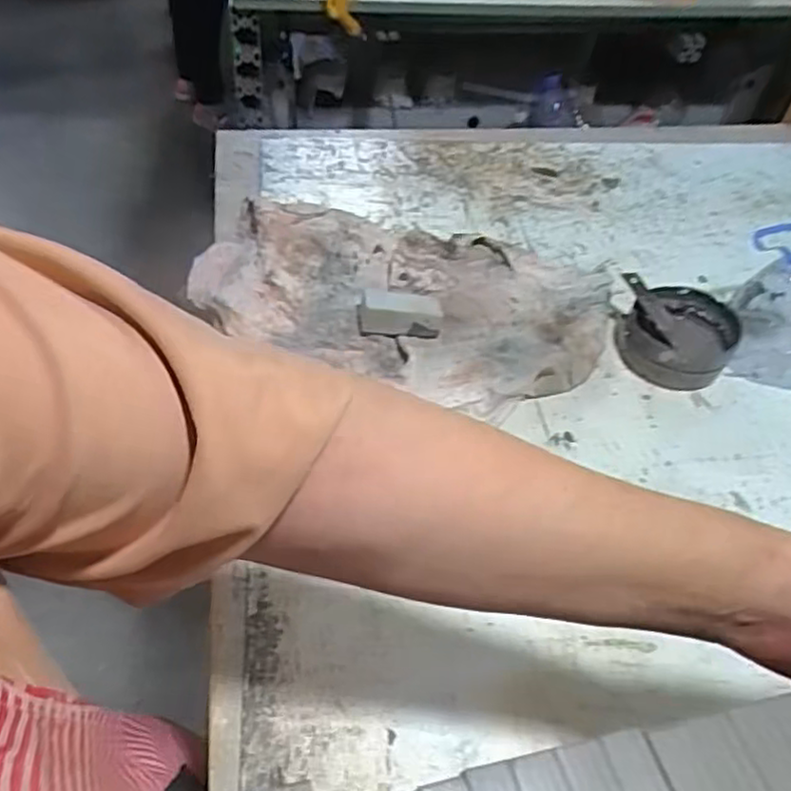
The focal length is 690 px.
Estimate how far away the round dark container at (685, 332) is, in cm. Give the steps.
Edge pixels: (614, 317), (736, 349)
Actual size ~ 11.1 cm
Size in the image = sqrt((736 - 614)**2 + (349 - 317)**2) = 126 px
Depth = focal length * actual size / size in the image = 690 * 11.1 / 126 = 60.8 cm
